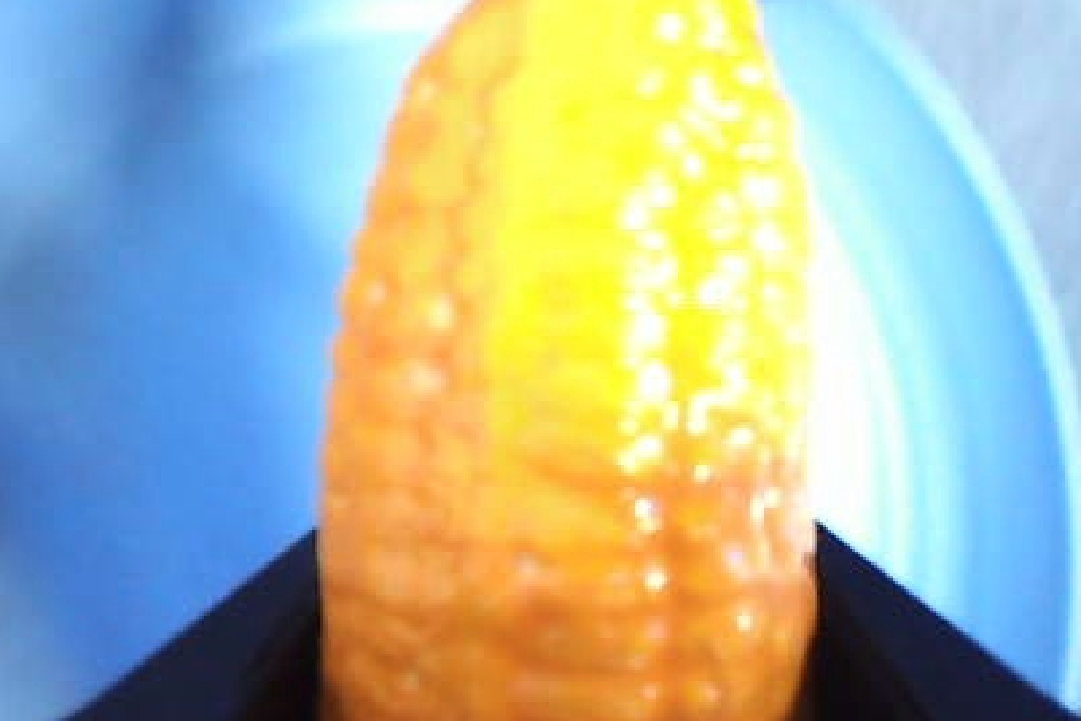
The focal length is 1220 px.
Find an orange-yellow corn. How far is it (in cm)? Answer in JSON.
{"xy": [568, 587], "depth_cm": 8.1}
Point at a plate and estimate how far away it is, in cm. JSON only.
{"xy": [14, 302], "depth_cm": 17.3}
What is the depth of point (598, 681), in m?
0.081
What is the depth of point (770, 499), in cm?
9.0
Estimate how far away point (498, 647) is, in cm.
8.2
